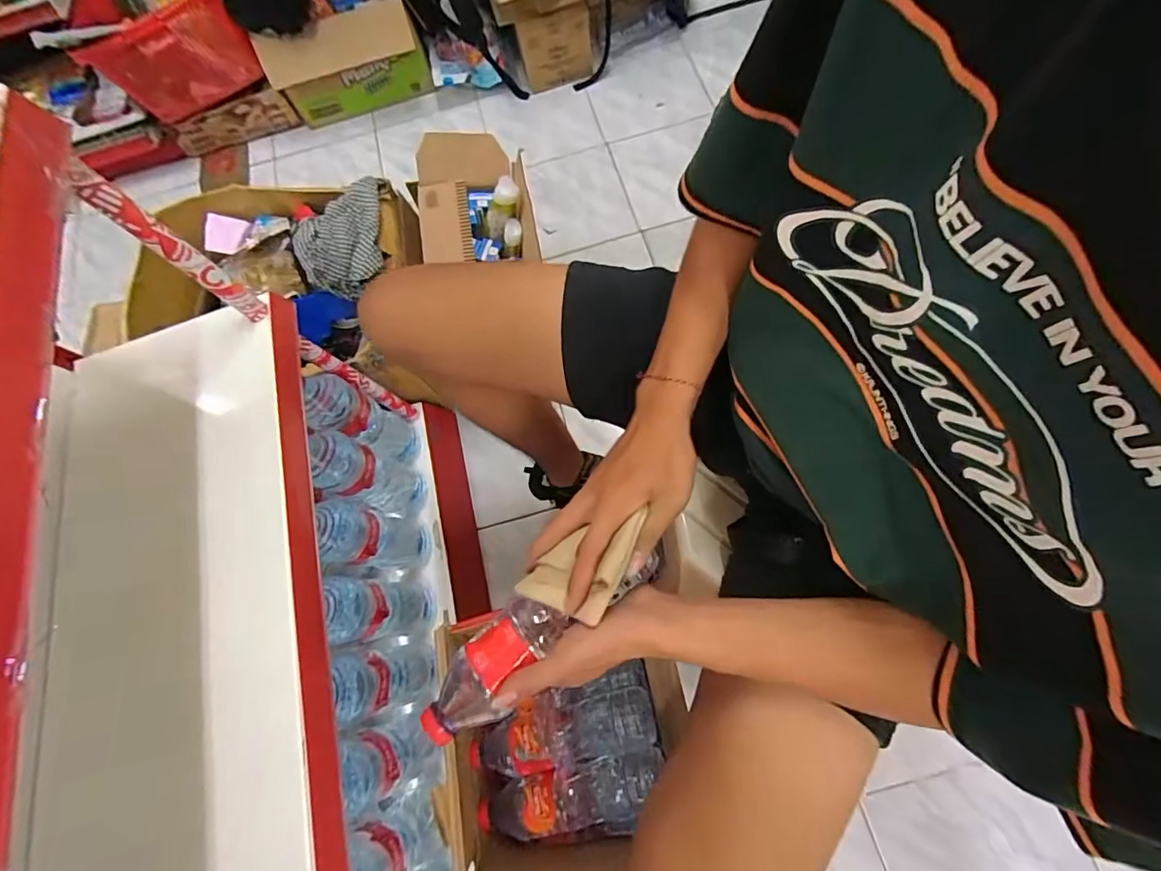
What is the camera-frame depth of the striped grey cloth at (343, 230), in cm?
97.1
